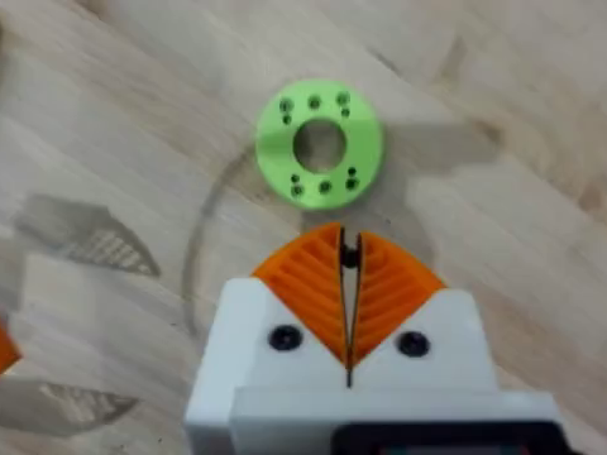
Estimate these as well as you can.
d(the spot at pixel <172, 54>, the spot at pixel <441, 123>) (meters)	0.196
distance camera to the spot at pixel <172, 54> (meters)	0.324
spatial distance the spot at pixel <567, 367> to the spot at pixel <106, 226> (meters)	0.377
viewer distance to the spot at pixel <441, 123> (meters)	0.333
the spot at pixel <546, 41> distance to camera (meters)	0.322
